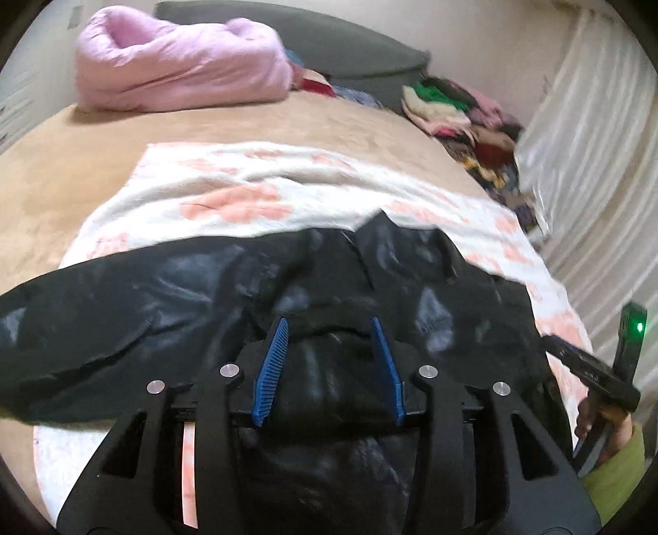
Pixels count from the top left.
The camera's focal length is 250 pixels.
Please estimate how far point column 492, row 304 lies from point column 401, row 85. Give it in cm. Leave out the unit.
192.4
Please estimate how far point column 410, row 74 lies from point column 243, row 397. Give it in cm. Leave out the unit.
216.1
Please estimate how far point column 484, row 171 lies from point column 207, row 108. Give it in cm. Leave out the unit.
174.4
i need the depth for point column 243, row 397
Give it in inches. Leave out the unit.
2.6
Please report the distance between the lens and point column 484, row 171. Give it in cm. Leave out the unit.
148.7
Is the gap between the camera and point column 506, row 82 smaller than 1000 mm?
no
